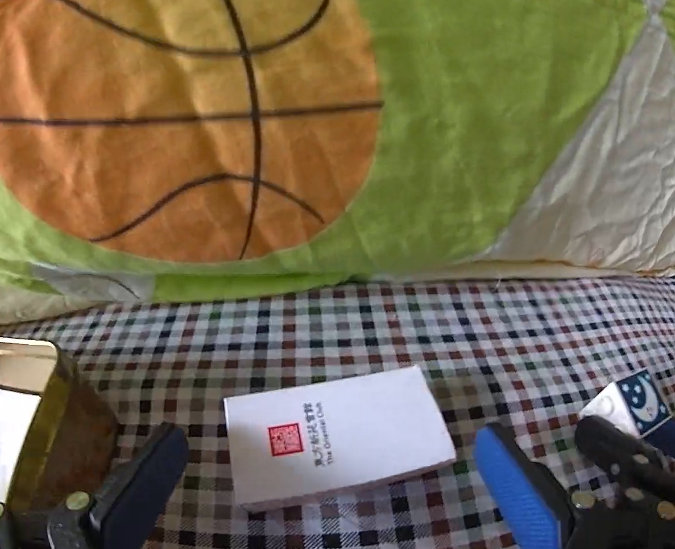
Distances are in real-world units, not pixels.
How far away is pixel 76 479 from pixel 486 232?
211 millimetres

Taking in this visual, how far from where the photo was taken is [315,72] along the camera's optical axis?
0.101 meters

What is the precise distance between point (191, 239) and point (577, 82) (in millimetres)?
184

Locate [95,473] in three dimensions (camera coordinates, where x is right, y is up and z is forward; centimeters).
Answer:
(-10.1, -7.7, 9.9)

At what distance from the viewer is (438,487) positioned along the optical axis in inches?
4.45

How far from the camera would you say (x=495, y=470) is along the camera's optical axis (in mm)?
85

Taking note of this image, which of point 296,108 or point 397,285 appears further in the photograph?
point 397,285

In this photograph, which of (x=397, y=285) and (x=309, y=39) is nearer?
(x=309, y=39)

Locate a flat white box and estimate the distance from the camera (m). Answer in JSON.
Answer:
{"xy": [340, 439], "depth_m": 0.105}

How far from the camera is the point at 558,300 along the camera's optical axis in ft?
0.655

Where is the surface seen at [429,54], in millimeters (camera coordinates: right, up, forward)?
(32, 79, 103)

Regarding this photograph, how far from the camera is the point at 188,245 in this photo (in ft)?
0.422

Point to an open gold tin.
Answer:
[41, 389]

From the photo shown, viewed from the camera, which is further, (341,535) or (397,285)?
(397,285)

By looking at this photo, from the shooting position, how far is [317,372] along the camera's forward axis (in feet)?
0.511

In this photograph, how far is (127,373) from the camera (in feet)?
0.488

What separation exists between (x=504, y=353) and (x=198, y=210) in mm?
161

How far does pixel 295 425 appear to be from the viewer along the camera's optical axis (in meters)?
0.108

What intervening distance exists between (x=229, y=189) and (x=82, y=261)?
0.076 metres
